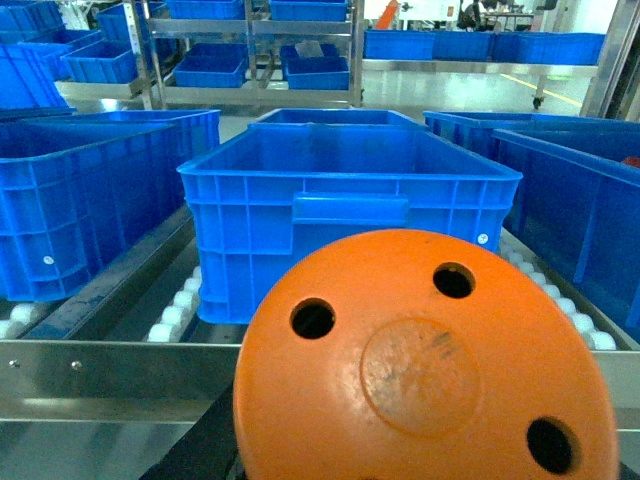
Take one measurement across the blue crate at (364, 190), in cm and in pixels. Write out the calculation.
Physical span ≈ 32.1 cm
Edges: (197, 239), (480, 157)
Apparent span = √((480 - 197)² + (239 - 157)²) = 295 px
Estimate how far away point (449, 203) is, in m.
0.37
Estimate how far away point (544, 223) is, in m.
0.60
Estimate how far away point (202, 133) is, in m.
1.02
